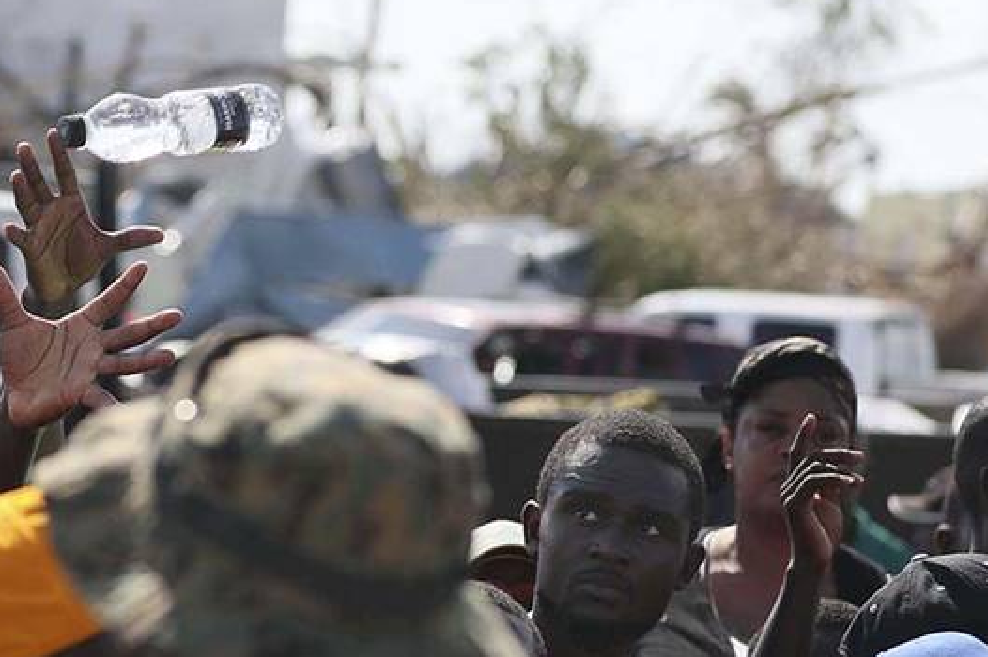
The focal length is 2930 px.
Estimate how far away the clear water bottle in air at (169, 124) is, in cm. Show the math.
Endpoints: (56, 132), (283, 117)
Physical size ≈ 40.1 cm
Apparent size = √((283 − 56)² + (132 − 117)²) = 227 px
Distance = focal length × physical size / apparent size = 2930 × 40.1 / 227 = 517.6 cm
